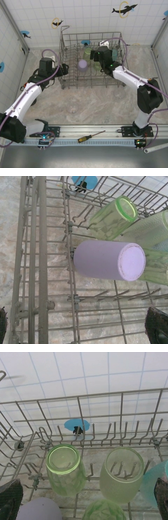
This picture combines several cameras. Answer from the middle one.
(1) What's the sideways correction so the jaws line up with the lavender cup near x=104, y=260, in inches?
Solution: Right 2 in
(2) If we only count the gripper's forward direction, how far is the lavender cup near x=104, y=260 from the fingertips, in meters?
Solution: 0.15 m
